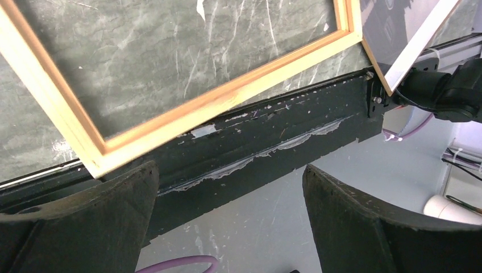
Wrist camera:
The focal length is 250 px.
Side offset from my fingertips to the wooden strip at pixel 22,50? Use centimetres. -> left 16.2 centimetres
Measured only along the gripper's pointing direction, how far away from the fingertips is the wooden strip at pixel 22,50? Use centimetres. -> ~8.7 centimetres
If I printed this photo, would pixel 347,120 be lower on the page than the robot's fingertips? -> no
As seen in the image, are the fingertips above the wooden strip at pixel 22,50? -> no
